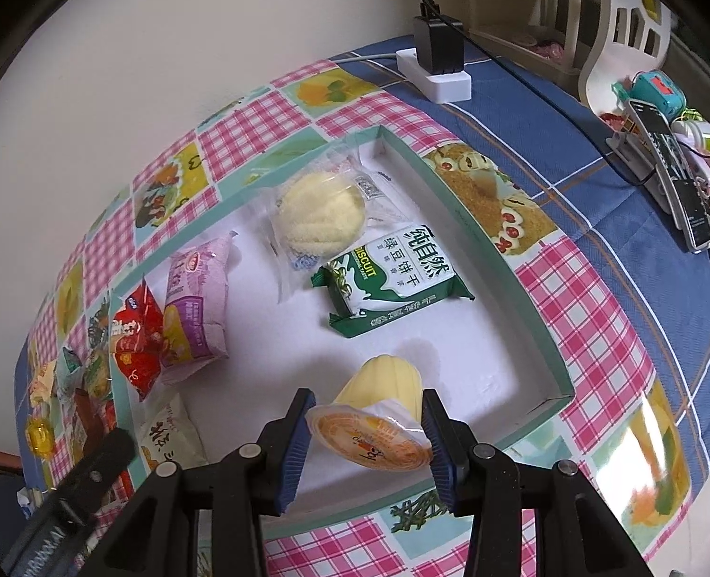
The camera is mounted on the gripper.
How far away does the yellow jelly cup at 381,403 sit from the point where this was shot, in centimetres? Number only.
8.8
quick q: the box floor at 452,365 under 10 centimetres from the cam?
No.
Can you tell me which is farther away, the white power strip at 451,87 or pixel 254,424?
white power strip at 451,87
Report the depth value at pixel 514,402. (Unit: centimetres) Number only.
13.7
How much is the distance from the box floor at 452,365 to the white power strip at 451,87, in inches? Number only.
10.7
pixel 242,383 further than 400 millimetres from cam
No.
